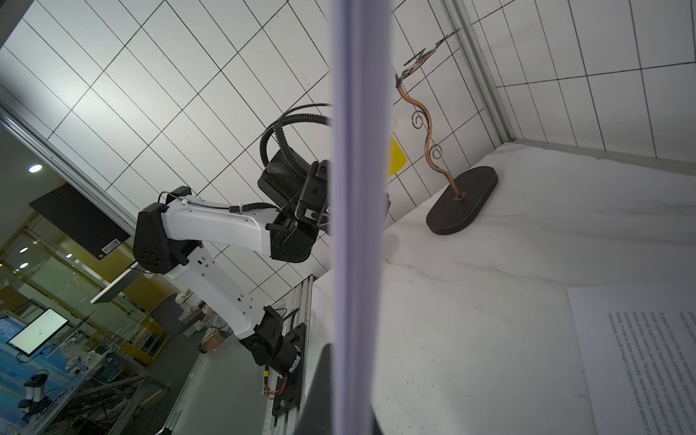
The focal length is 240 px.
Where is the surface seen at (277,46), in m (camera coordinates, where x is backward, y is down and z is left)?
(-0.604, -0.396, 0.151)

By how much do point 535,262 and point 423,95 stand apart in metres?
0.481

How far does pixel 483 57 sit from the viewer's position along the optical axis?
2.025 feet

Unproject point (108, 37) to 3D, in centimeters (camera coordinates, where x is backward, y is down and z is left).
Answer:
(-57.0, -39.4, 53.7)

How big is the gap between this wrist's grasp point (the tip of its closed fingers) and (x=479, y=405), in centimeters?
32.3

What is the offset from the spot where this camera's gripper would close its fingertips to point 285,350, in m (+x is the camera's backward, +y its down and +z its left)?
(-0.447, 0.227, 0.119)

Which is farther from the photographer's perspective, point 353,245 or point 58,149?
point 58,149

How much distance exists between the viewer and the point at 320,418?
0.199 feet

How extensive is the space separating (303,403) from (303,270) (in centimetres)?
40.1

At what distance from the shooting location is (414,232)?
652mm

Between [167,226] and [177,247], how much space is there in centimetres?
4.2

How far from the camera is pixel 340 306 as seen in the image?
67 mm

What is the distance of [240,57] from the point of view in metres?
0.606

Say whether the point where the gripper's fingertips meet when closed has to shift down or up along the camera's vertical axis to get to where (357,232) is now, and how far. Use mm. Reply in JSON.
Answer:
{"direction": "up", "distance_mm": 47}

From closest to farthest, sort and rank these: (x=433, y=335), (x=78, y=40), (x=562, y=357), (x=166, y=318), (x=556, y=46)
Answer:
(x=562, y=357) → (x=433, y=335) → (x=556, y=46) → (x=78, y=40) → (x=166, y=318)

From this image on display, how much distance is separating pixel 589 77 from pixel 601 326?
38.8 cm

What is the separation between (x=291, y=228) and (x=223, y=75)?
48.4cm

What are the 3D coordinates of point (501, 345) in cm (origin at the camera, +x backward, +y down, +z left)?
(-33.6, 16.5, -22.6)

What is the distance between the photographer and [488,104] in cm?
67.4

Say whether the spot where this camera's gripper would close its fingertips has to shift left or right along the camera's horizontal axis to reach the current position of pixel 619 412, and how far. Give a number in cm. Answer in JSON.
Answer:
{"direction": "right", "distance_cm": 27.0}

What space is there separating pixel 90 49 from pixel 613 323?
106.8 centimetres

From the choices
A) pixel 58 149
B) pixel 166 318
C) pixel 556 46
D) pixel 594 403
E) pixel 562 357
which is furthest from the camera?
pixel 166 318

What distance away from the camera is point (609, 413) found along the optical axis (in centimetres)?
23.7

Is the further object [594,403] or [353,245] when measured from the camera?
[594,403]

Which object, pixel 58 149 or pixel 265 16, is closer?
pixel 265 16

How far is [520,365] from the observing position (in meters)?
0.307

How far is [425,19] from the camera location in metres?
0.607
